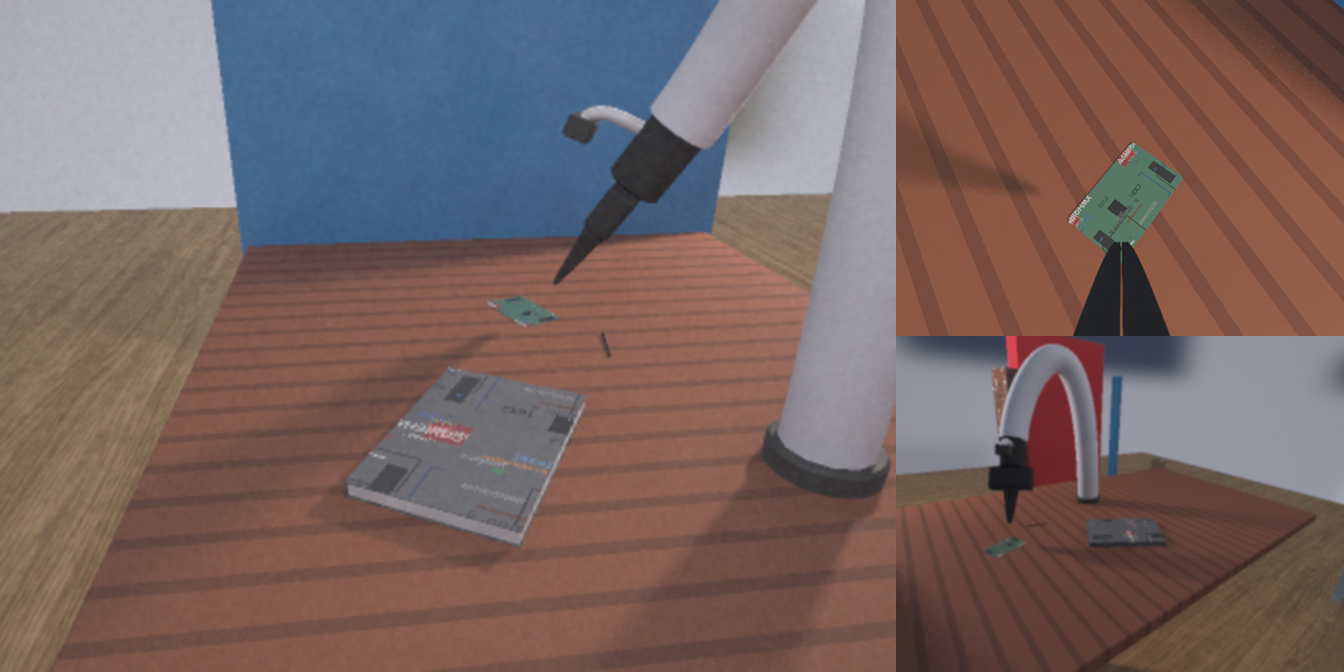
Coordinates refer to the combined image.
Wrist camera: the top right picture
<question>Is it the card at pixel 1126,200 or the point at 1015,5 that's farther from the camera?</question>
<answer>the point at 1015,5</answer>
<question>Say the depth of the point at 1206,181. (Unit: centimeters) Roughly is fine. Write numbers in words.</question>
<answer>twenty-two centimetres</answer>
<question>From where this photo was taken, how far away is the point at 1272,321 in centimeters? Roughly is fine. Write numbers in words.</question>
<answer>eighteen centimetres</answer>
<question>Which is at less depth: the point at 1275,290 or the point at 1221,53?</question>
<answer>the point at 1275,290</answer>
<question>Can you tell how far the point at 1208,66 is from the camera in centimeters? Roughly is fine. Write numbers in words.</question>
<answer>twenty-six centimetres</answer>
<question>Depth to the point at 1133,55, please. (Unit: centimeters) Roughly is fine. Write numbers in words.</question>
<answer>twenty-six centimetres</answer>
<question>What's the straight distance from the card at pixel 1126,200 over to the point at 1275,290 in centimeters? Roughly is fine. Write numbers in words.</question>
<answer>thirteen centimetres</answer>
